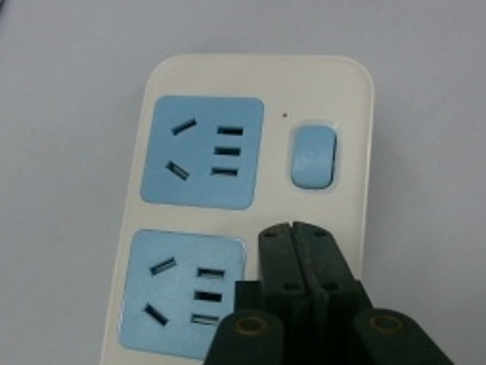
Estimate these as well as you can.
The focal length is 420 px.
Question: From the viewpoint of someone facing the lens, which side is the strip on when compared to the blue switch, left or right?
Answer: right

Question: If you scatter-plot the objects' pixel coordinates on matplotlib's default y-up axes without inverting them, which of the strip or the blue switch is plotted higher?
Answer: the strip

Question: If you trim the photo inward from its left edge, which gets cut off first, the blue switch or the strip?
Answer: the strip

Question: Counting pixel rows from the top of the image, which of the blue switch or the strip has the lower row index?
Answer: the blue switch

